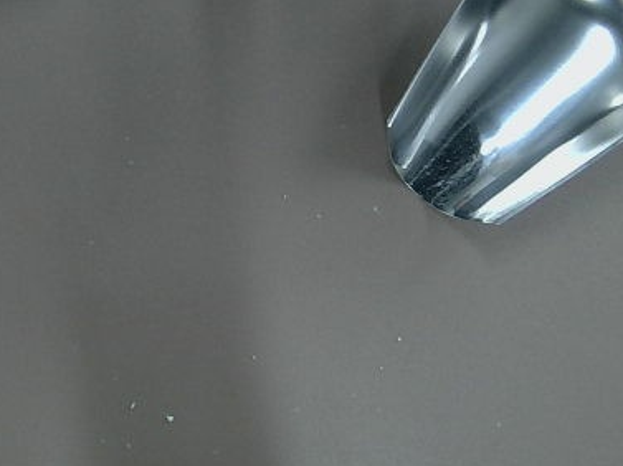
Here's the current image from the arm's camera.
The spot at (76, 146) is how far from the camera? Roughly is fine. 38cm
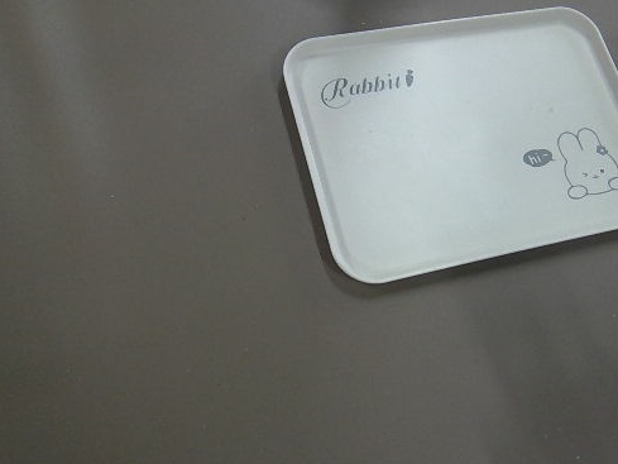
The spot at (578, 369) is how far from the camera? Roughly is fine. 45cm
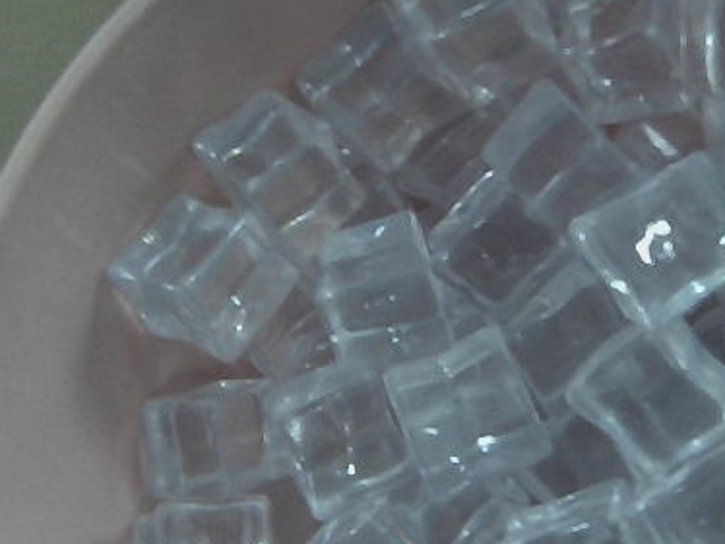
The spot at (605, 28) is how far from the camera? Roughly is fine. 16cm
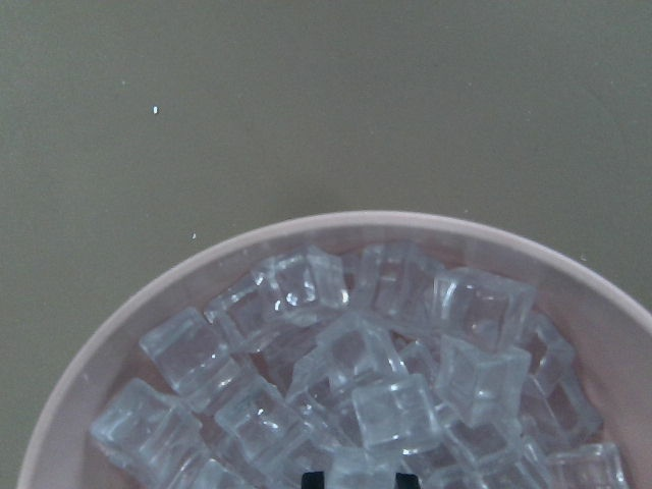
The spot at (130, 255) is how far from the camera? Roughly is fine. 22cm
